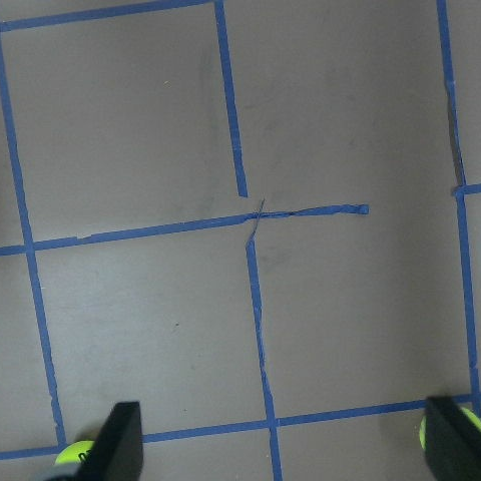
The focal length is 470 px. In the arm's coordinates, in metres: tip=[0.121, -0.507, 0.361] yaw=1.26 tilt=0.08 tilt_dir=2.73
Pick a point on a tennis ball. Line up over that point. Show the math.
Tennis ball: pixel (77, 451)
Going straight down, the gripper lands at: (256, 284)
Gap right in the image ≈ -0.199 m
Gap up in the image ≈ -0.173 m
Image right, in the arm's axes = (cos(yaw), sin(yaw)) = (cos(1.26), sin(1.26)) = (0.306, 0.952)
Image up, in the arm's axes = (-sin(yaw), cos(yaw)) = (-0.952, 0.306)
Move = gap right · image right + gap up · image up = -0.199 · (0.306, 0.952) + (-0.173) · (-0.952, 0.306) = (0.104, -0.242) m
New position = tip + move = (0.121, -0.507) + (0.104, -0.242) = (0.225, -0.749) m
Length of the move = √(0.104² + (-0.242)²) = 0.263 m
Lined up before the move (within 0.02 m)? 0.263 ≥ 0.02, so no
